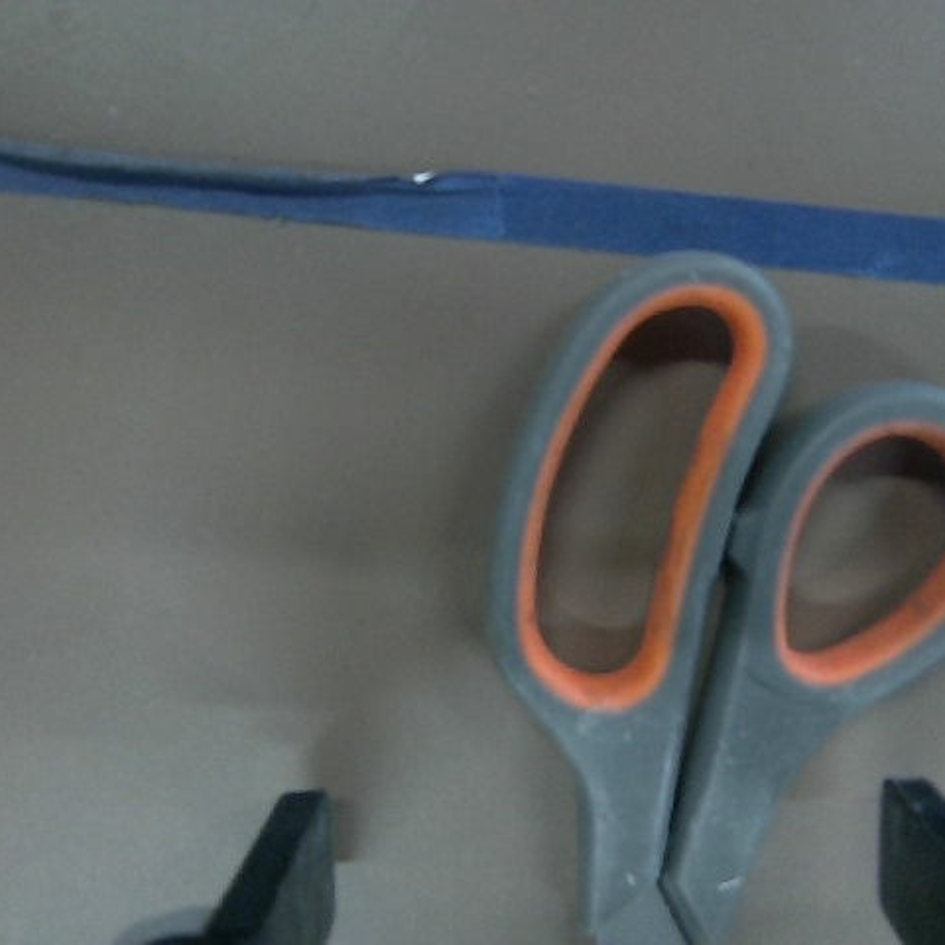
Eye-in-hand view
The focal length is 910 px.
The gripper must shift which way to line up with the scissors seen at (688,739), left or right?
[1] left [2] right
2
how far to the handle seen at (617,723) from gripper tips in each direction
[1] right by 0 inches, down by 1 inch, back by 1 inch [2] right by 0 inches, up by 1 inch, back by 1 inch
2
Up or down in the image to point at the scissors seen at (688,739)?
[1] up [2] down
1
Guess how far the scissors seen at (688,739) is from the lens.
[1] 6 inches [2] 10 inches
1
